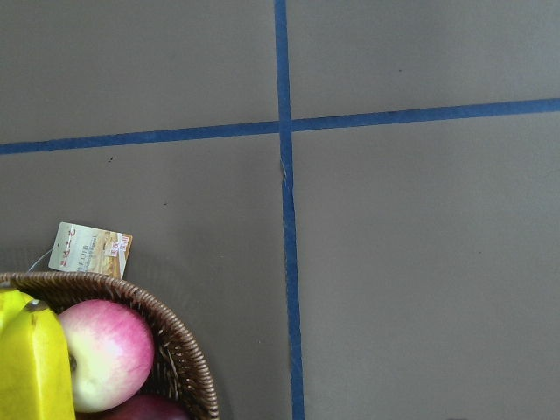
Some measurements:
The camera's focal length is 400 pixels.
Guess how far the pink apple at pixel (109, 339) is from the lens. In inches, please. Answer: Around 11 inches.
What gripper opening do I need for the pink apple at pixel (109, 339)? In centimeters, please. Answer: Around 6 centimeters.
